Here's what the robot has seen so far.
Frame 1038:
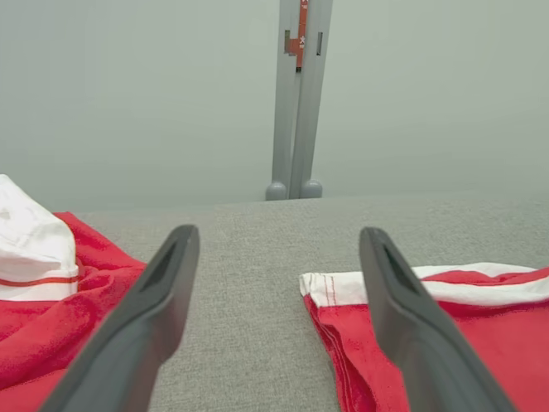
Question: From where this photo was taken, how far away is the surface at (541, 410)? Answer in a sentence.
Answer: The z-distance from the camera to the surface at (541, 410) is 20.5 cm.

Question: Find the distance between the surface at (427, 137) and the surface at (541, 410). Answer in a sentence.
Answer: A straight line from the surface at (427, 137) to the surface at (541, 410) would be 63.1 cm long.

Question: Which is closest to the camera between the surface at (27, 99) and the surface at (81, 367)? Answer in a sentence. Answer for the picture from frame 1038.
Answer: Depth-wise, of the surface at (27, 99) and the surface at (81, 367), the nearer is the surface at (81, 367).

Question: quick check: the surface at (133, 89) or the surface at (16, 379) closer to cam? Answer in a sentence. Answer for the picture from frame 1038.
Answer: In the comparison between the surface at (133, 89) and the surface at (16, 379), the closer to the camera is the surface at (16, 379).

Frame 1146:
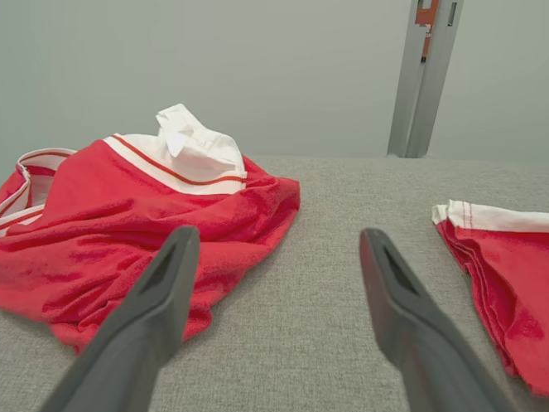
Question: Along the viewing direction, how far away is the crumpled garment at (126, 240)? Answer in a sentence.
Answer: The crumpled garment at (126, 240) is at a depth of 23.9 cm.

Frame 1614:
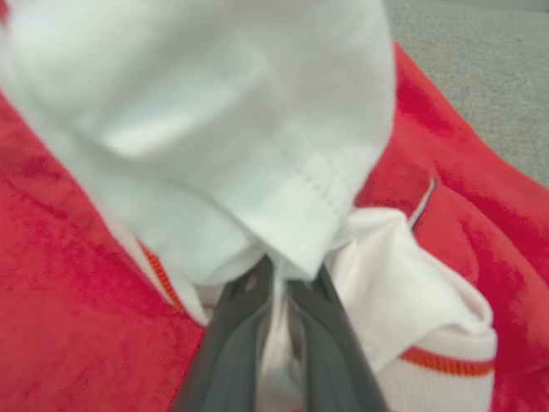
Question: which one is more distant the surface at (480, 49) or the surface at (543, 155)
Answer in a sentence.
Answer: Between the surface at (480, 49) and the surface at (543, 155), the greater distance from the camera belongs to the surface at (480, 49).

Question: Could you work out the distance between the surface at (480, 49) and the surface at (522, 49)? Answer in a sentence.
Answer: Measured point to point, the surface at (480, 49) and the surface at (522, 49) are 1.9 cm apart.

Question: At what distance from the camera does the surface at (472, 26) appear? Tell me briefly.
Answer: The camera depth at the surface at (472, 26) is 20.1 cm.

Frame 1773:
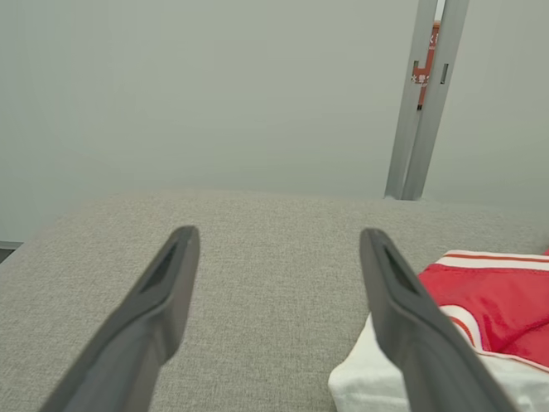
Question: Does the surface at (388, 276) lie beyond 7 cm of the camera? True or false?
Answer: True.

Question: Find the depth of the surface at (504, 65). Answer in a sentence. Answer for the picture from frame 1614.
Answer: The surface at (504, 65) appears at a camera distance of 18.2 cm.

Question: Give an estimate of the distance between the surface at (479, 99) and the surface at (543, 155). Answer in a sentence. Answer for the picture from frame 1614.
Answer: A string stretched from the surface at (479, 99) to the surface at (543, 155) would measure 3.4 cm.

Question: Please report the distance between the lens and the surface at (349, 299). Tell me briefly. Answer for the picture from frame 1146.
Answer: The depth of the surface at (349, 299) is 25.3 cm.

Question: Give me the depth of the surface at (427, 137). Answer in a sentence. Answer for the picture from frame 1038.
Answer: The camera is separated from the surface at (427, 137) by 77.1 cm.

